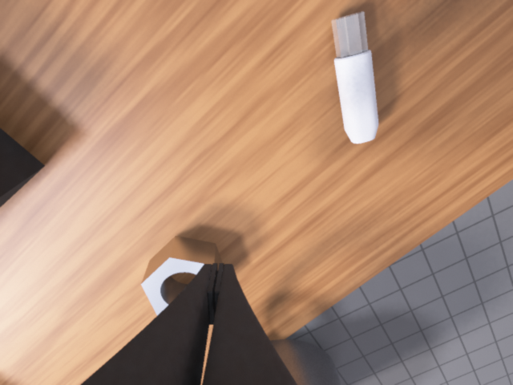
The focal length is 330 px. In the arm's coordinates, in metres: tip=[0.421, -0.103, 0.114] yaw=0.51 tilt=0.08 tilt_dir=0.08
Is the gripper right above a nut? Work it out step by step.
Nut: at (172, 262)
Where the gripper would land: (222, 195)
Offset right in the image ≈ -0.025 m
Offset up in the image ≈ -0.026 m
Image right, in the arm's axes = (cos(yaw), sin(yaw)) = (cos(0.51), sin(0.51)) = (0.873, 0.488)
Image up, in the arm's axes = (-sin(yaw), cos(yaw)) = (-0.488, 0.873)
Move = offset right × image right + offset up × image up = -0.025 × (0.873, 0.488) + (-0.026) × (-0.488, 0.873) = (-0.009, -0.035) m
New position = tip + move = (0.421, -0.103) + (-0.009, -0.035) = (0.412, -0.138) m
Distance to move = √((-0.009)² + (-0.035)²) = 0.036 m
Lined up (within 0.02 m)? 0.036 ≥ 0.02, so no
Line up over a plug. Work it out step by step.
Plug: at (355, 78)
Where the gripper would land: (222, 195)
Offset right in the image ≈ 0.059 m
Offset up in the image ≈ 0.060 m
Image right, in the arm's axes = (cos(yaw), sin(yaw)) = (cos(0.51), sin(0.51)) = (0.873, 0.488)
Image up, in the arm's axes = (-sin(yaw), cos(yaw)) = (-0.488, 0.873)
Move = offset right × image right + offset up × image up = 0.059 × (0.873, 0.488) + 0.060 × (-0.488, 0.873) = (0.022, 0.081) m
New position = tip + move = (0.421, -0.103) + (0.022, 0.081) = (0.443, -0.022) m
Distance to move = √(0.022² + 0.081²) = 0.084 m
Lined up already (within 0.02 m)? 0.084 ≥ 0.02, so no
